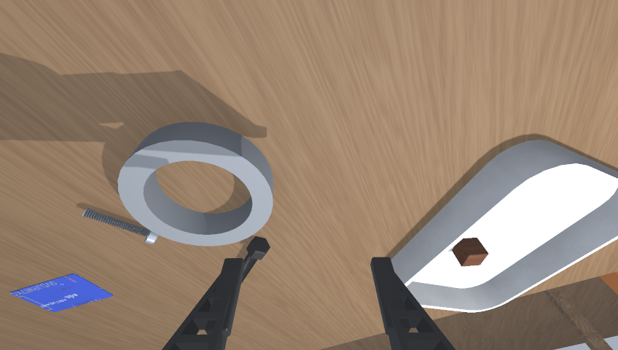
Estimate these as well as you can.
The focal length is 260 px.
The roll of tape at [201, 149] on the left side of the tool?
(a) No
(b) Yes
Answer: (b)
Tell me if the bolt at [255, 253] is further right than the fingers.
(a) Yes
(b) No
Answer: (b)
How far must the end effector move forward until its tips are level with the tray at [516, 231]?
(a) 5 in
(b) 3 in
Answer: (a)
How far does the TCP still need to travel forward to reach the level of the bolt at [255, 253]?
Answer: 3 in
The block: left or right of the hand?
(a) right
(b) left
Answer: (a)
